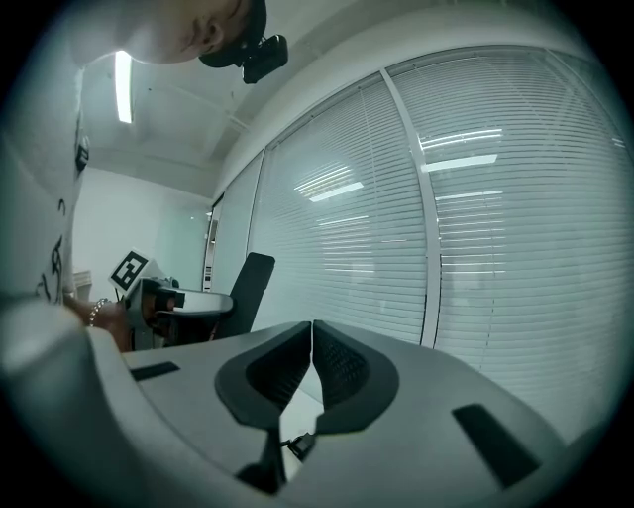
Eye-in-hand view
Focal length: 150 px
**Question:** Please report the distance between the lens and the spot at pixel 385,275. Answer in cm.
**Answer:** 42.7 centimetres

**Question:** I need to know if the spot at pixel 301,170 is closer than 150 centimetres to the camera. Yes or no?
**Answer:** yes

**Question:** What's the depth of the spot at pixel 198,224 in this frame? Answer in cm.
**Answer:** 229.9 centimetres

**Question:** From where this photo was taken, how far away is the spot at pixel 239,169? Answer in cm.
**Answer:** 154.7 centimetres

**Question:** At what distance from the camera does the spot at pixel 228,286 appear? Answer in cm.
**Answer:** 118.3 centimetres

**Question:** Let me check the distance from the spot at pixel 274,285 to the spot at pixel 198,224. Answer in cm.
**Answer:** 257.8 centimetres

